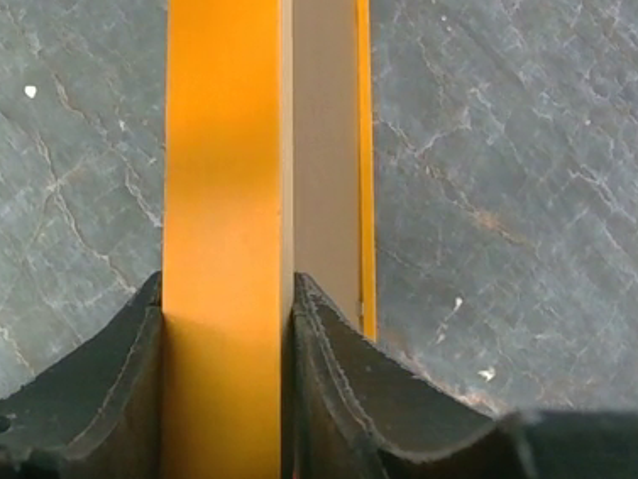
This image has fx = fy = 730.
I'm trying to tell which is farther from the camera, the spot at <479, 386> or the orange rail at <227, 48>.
the spot at <479, 386>
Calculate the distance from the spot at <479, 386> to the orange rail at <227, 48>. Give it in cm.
39.0 cm
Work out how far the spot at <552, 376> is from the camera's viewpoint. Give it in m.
0.489 m
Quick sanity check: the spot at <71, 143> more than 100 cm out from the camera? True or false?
false
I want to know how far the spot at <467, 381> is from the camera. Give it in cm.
47.0 cm
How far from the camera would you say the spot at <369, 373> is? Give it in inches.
3.7 in
